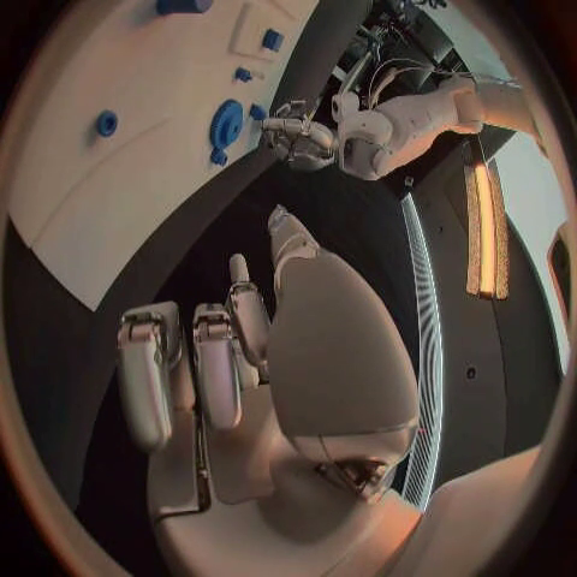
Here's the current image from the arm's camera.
Depth to the point at (x=400, y=230), please.
1710 millimetres
Give me the range from the camera to the point at (x=152, y=197).
134 millimetres
Along the viewing direction, how far away is the point at (x=180, y=130)?
118 millimetres
Tell which is farther away: the point at (x=176, y=178) or the point at (x=198, y=220).
the point at (x=198, y=220)
Checking: how far is the point at (x=178, y=161) from my camera right now?
143 millimetres
In this picture, how far from the camera is the point at (x=416, y=189)?
1994 millimetres
